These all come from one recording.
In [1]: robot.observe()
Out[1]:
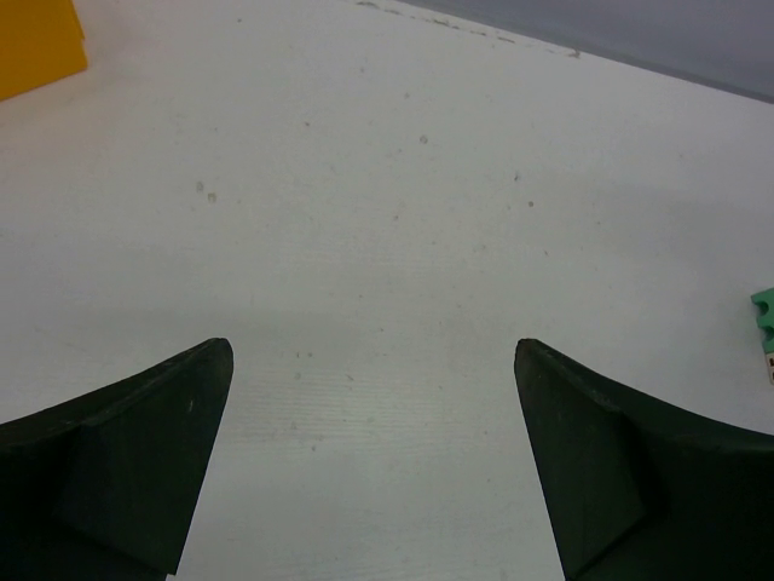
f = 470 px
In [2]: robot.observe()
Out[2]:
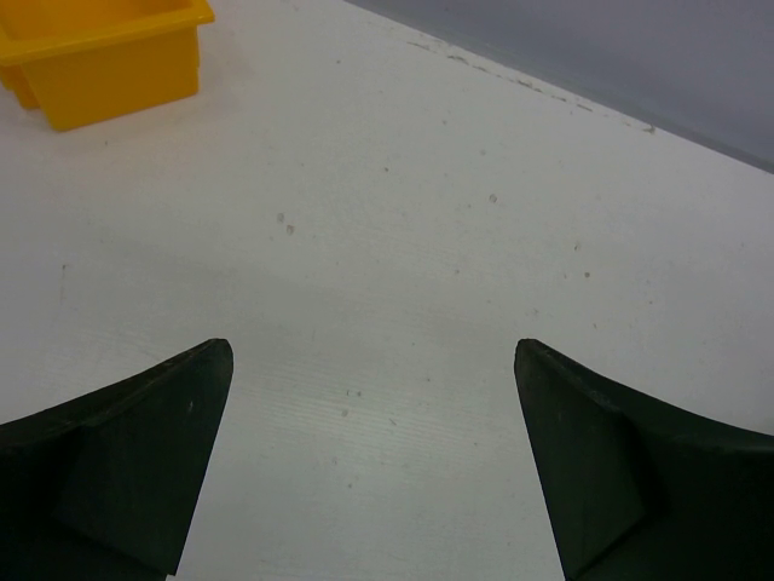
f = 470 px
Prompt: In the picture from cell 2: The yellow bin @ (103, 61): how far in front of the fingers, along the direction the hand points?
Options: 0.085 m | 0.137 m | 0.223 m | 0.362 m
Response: 0.223 m

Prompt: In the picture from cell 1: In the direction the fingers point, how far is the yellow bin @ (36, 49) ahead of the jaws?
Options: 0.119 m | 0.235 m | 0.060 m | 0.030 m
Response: 0.235 m

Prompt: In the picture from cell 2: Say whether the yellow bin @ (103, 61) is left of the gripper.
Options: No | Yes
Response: Yes

